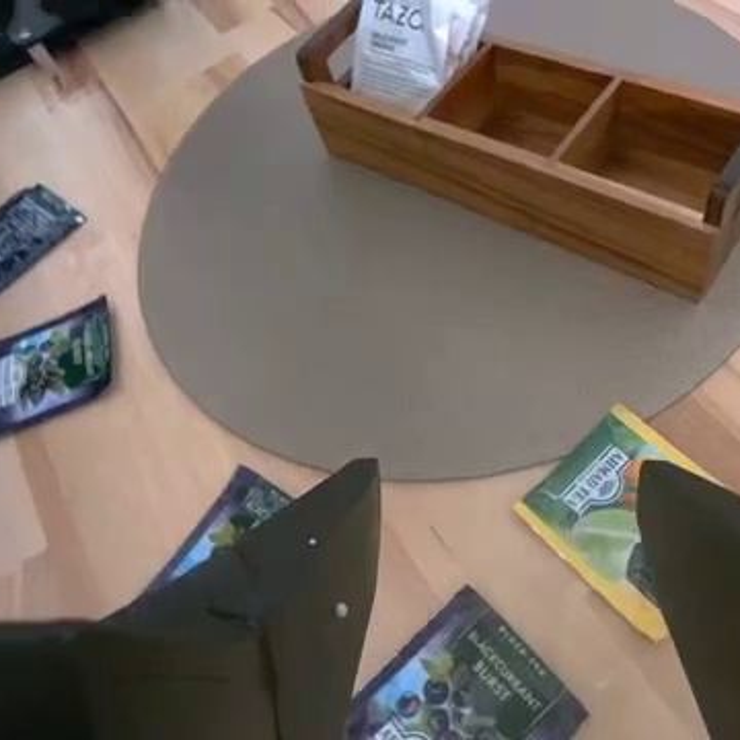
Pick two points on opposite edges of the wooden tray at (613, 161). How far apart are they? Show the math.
Actual size ≈ 9.2 cm
Opposite edges: (513, 225), (551, 53)
Size in the image = √((551 − 513)² + (225 − 53)²) = 176 px
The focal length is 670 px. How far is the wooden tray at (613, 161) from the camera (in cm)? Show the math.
Distance from the camera = focal length × actual size / size in the image = 670 × 9.2 / 176 = 35.0 cm
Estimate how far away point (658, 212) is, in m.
0.28
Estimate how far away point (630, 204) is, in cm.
28.8
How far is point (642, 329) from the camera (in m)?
0.31
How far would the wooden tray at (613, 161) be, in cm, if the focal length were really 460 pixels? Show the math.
Distance from the camera = focal length × actual size / size in the image = 460 × 9.2 / 176 = 24.0 cm
